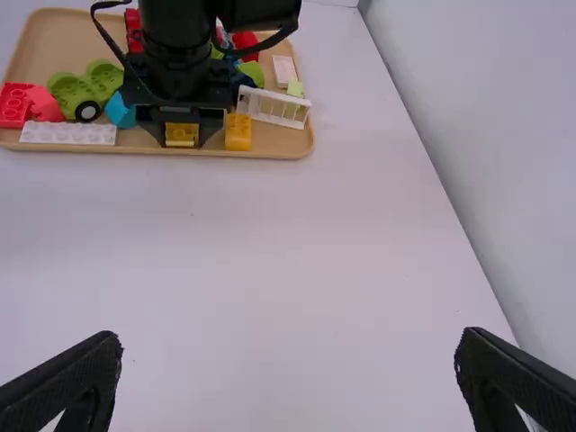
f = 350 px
If you cut the photo vertically between the held block at (183,135) and the white block at (67,133), would the white block at (67,133) be on the right-hand piece? Answer: No
If the camera had to face the white block at (67,133) squarely, which way would it rotate, right or left? Answer: Left
